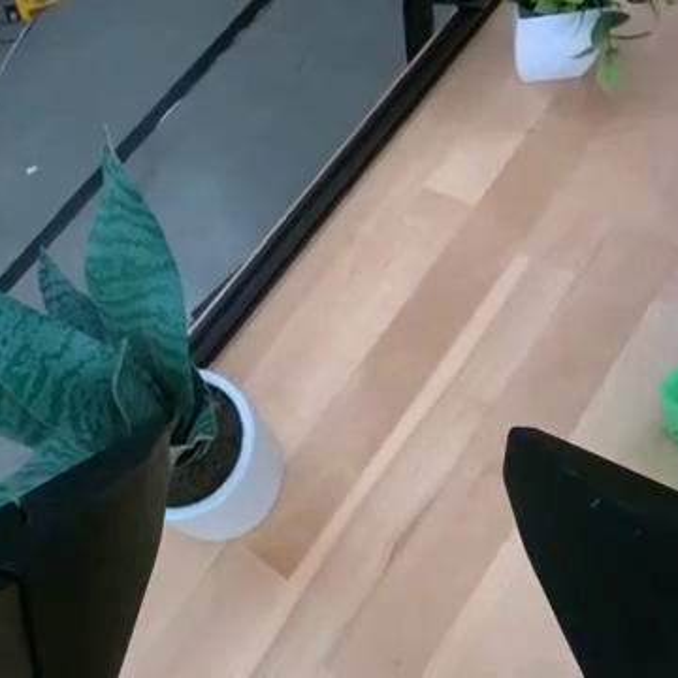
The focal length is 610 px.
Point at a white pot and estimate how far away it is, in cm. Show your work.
Position in the image: (550, 34)
Edge pixels: (515, 46), (588, 46)
Apparent size = 588 − 515 = 73 px
Physical size ≈ 5.4 cm
Depth = focal length × physical size / apparent size = 610 × 5.4 / 73 = 45.1 cm
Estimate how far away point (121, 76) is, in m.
2.20
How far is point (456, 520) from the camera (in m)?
0.38
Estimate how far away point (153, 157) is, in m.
1.95
